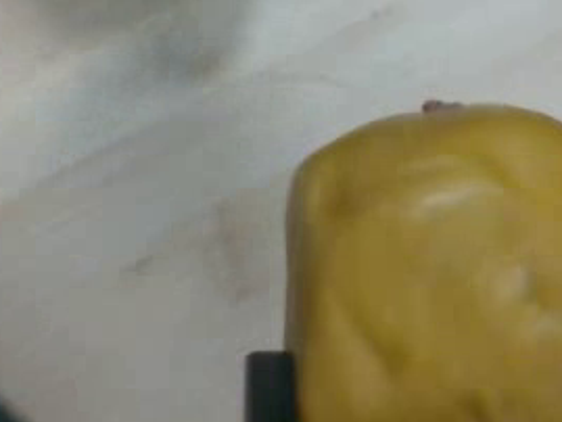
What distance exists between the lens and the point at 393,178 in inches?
6.69

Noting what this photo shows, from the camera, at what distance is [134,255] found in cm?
28.9

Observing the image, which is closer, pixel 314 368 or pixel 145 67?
pixel 314 368

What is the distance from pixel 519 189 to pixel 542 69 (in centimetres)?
13.2

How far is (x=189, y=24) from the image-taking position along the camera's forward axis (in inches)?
11.51

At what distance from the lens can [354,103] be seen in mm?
293

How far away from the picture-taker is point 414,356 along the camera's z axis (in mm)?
161

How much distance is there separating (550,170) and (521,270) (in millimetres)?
16

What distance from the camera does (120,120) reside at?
0.291 metres

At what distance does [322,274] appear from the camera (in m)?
0.168

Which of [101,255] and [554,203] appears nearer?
[554,203]

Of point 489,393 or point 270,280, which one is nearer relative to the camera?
point 489,393

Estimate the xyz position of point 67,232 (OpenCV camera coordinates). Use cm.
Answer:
(-4.9, 0.5, 28.9)

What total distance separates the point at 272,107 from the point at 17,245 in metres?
0.067

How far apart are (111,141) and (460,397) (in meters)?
0.150

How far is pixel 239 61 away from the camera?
0.292 meters

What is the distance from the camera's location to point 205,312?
0.950 ft

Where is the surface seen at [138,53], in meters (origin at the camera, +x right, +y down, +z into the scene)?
(-0.033, -0.037, 0.292)

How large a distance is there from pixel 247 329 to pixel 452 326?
0.133 meters

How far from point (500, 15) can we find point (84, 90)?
3.85 inches

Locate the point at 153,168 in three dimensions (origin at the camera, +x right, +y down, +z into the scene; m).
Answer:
(-0.029, -0.010, 0.290)
